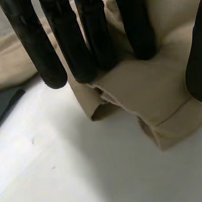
Between pixel (44, 93) and pixel (18, 197), the greater distance from the camera belongs to pixel (44, 93).
Measured point to point, pixel (4, 177) and pixel (18, 197) are 0.030 metres apart.
The camera is separated from pixel (4, 177) by 0.186 metres.
Measured in 3D, the distance from pixel (76, 187) to pixel (28, 191) is 0.040 metres.
Weighing pixel (145, 195) against pixel (28, 191) for camera distance, the nearer is pixel (145, 195).
The z-distance from the camera to pixel (76, 187) is 0.144 metres.
Pixel (65, 162) is at a depth of 0.164 metres.
The direct distance between pixel (44, 93) and pixel (145, 195) works out to 0.173 metres.
